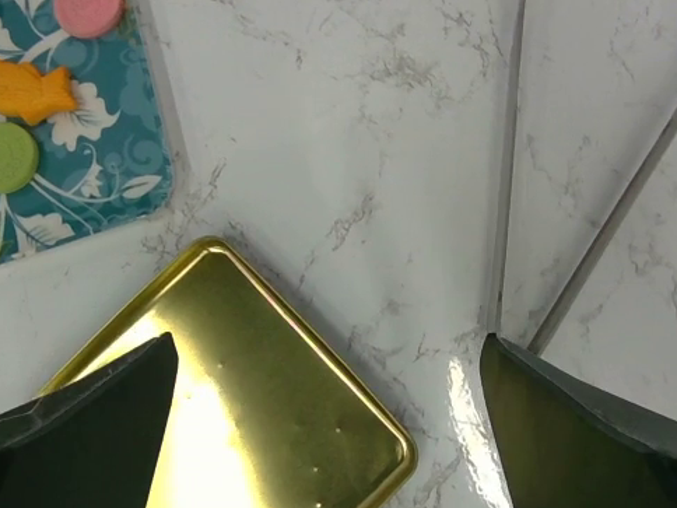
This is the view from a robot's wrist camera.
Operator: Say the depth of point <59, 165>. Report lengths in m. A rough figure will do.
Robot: About 0.34 m.
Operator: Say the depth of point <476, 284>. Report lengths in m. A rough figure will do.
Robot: About 0.31 m.
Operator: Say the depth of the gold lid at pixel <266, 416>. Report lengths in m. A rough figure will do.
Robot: About 0.30 m.
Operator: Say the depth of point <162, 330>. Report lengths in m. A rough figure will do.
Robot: About 0.31 m.
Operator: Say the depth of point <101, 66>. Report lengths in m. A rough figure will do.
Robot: About 0.34 m.
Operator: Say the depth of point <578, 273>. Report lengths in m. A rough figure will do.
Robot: About 0.30 m.
